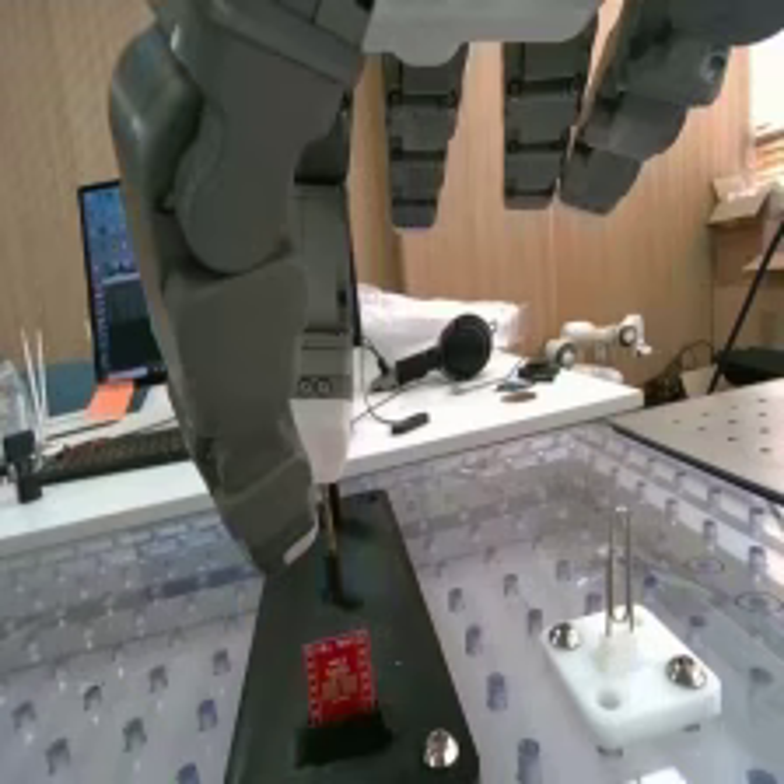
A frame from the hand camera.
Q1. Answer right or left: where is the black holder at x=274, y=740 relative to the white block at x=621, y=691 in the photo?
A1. Left.

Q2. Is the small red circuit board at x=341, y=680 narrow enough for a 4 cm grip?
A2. Yes.

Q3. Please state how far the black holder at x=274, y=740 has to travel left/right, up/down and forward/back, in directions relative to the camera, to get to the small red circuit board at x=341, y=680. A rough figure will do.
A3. Right: 2 cm, up: 1 cm and back: 0 cm.

